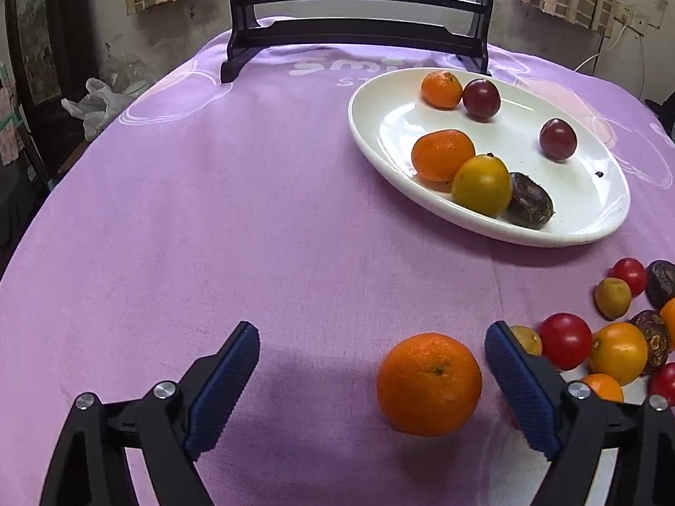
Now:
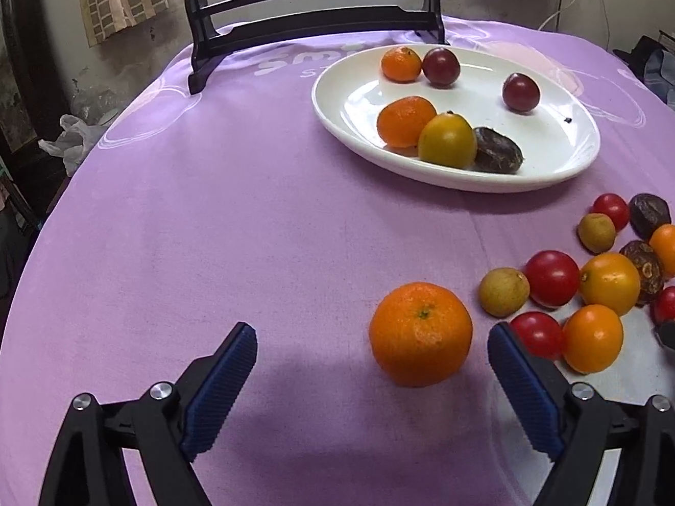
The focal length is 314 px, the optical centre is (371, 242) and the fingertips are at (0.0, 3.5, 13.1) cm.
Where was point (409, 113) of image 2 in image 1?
[448, 147]
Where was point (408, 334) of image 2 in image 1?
[419, 388]
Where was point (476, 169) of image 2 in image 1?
[507, 219]
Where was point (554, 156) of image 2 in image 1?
[583, 212]
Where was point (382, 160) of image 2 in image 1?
[413, 193]
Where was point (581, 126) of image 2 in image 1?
[613, 186]
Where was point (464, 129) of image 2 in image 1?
[502, 176]
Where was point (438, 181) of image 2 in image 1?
[466, 224]
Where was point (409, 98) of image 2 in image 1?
[450, 131]
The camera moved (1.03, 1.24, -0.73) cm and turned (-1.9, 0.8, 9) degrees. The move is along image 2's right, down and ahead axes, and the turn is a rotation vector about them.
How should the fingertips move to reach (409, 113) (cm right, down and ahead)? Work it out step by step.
In image 1: (448, 147)
Lens distortion: small
Without the rotation = (448, 147) rotated by (1.9, -0.8, -9) degrees = (427, 125)
Shift in x = 427 - 409 = 18 px
Pixels from centre = 427 - 371 = 56 px
Depth = (focal length · move right - pixels from centre · move ahead) / shift = (314 · 1.03 - 56 · (-0.73)) / 18 = (323.42 - (-40.88)) / 18 = 364.3 / 18 = 20.2 cm
Right of the camera ≈ 2.6 cm
Down from the camera ≈ -8.9 cm
Offset = (right, down, depth) - fingertips = (2.6, -8.9, 20.2) - (0.0, 3.5, 13.1) = (2.6, -12.4, 7.1) cm
Between the fingers? no
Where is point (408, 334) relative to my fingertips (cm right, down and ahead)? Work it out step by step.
In image 1: (419, 388)
Lens distortion: too large to triangulate
Estimated depth ≈ 11.7 cm
Right of the camera = (x - centre x) · depth / focal length = (408 - 371) · 11.7 / 314 = 1.4 cm
Down from the camera = (y - centre y) · depth / focal length = (334 - 242) · 11.7 / 314 = 3.4 cm
Offset = (right, down, depth) - fingertips = (1.4, 3.4, 11.7) - (0.0, 3.5, 13.1) = (1.4, -0.1, -1.4) cm
Between the fingers? yes
